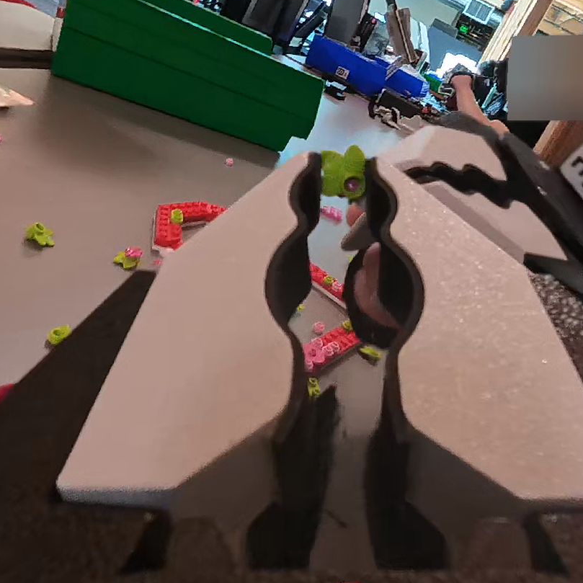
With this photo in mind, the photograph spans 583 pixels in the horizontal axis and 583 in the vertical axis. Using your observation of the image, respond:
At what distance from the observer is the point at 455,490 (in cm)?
7.0

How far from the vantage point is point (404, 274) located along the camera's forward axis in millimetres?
98

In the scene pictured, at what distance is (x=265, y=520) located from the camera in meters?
0.238

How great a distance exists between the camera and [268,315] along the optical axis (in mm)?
89

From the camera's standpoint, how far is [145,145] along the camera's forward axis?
527 millimetres

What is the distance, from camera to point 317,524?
250mm

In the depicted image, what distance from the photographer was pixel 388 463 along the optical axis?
301 mm
